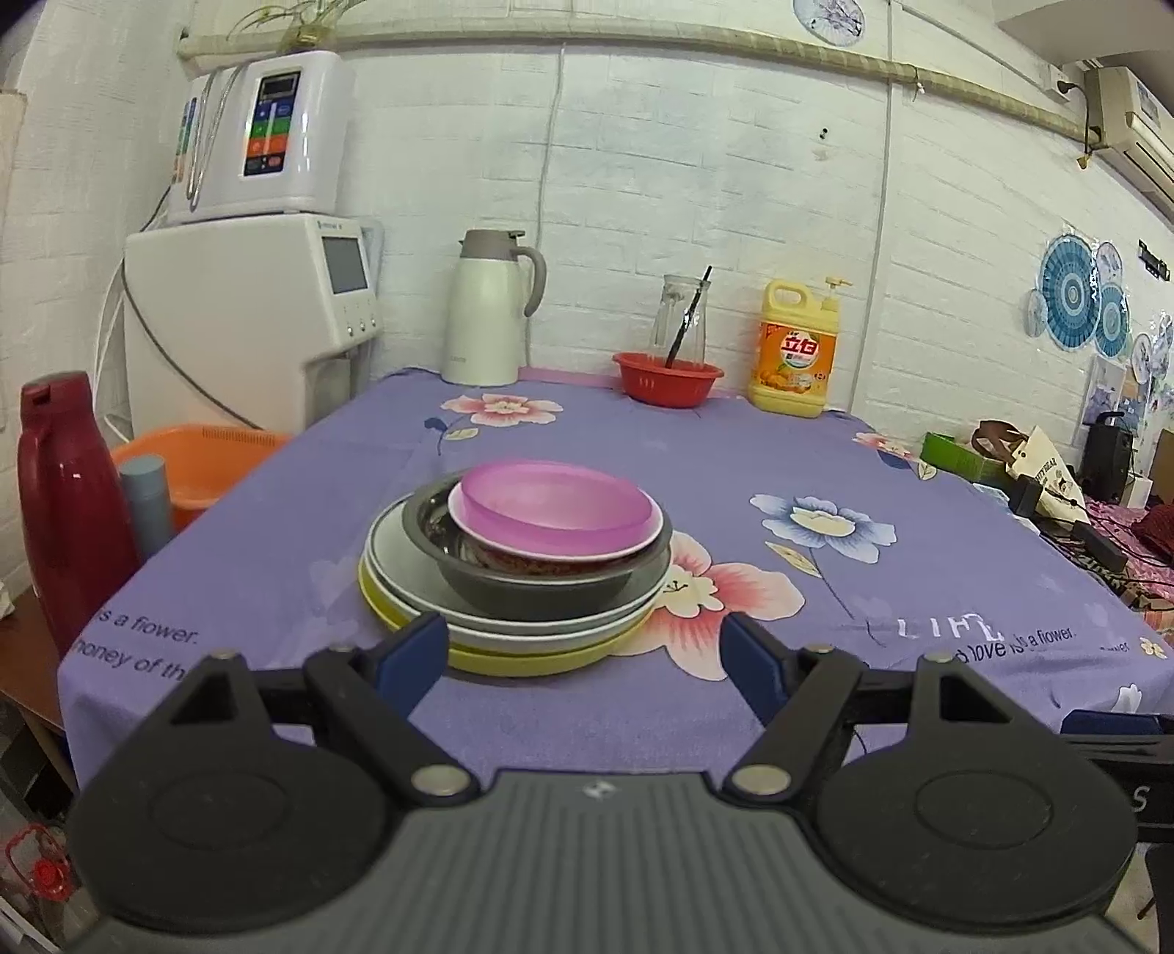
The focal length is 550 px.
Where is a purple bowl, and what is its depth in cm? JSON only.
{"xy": [560, 505], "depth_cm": 32.3}
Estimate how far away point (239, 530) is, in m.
0.340
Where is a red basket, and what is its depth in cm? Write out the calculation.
Position in the image: (682, 385)
Endpoints: (620, 374), (710, 389)
Size in pixels = √((710 − 620)² + (389 − 374)²) = 91 px
Physical size ≈ 14.6 cm
Distance from the camera = focal length × physical size / size in pixels = 550 × 14.6 / 91 = 88.2 cm
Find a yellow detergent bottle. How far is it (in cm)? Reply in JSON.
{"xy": [800, 326], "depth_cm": 89.1}
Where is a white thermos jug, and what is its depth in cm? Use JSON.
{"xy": [486, 312], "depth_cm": 82.3}
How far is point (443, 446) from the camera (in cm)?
56.3
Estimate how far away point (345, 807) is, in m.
0.050
